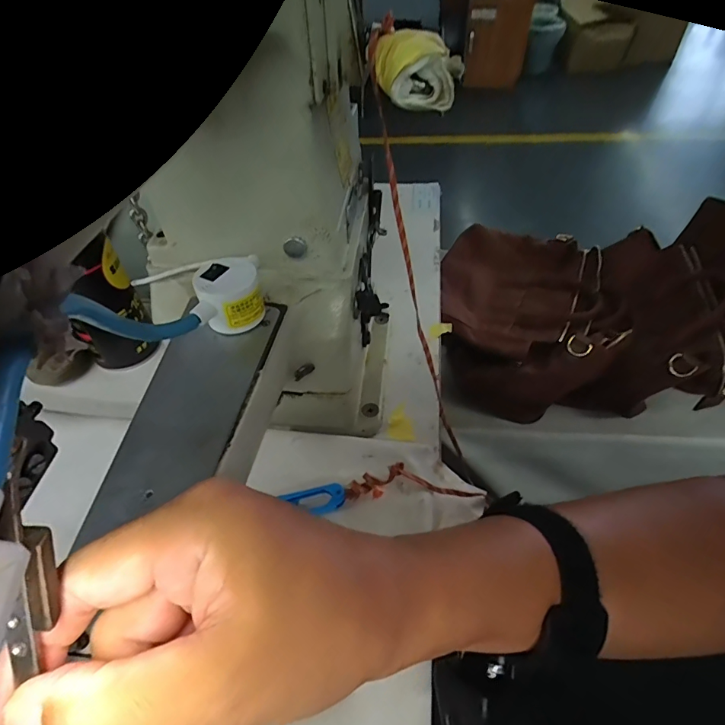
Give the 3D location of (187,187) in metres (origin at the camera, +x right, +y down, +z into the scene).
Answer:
(-0.109, -0.109, 0.278)

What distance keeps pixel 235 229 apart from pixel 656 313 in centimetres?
64.2

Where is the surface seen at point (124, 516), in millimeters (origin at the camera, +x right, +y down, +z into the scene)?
(-103, 67, 193)

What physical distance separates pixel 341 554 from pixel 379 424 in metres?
0.248

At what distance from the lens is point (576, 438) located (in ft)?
2.127

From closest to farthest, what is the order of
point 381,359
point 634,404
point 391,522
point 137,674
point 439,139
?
point 137,674 < point 391,522 < point 381,359 < point 634,404 < point 439,139

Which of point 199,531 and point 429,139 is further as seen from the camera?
point 429,139

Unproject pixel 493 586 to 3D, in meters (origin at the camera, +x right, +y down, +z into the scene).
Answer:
(0.053, 0.091, 0.181)

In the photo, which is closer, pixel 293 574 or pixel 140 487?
pixel 293 574

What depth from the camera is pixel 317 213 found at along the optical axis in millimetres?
266

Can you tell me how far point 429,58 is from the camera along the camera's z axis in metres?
0.206

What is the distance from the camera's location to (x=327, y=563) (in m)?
0.152

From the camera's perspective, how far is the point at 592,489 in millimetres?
726

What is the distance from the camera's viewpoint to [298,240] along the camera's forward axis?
0.284 m

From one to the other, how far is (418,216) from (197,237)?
41.2cm

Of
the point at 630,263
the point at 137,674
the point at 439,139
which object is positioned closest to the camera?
the point at 137,674

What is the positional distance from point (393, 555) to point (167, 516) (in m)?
0.084

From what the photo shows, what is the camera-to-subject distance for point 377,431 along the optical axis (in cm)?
40.3

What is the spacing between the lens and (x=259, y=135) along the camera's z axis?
0.250 m

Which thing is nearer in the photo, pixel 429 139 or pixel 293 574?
pixel 293 574

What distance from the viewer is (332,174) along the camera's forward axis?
28.0 centimetres

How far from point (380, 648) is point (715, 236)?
3.304 feet
